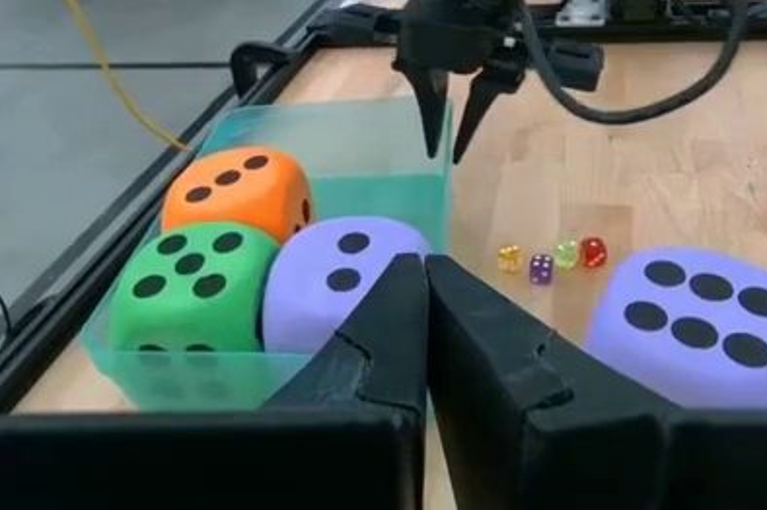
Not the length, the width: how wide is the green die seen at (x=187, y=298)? 75 millimetres
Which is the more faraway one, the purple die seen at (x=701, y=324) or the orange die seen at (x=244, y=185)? the orange die
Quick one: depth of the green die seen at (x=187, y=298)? 308 millimetres
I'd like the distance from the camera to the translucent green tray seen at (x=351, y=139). 537 millimetres
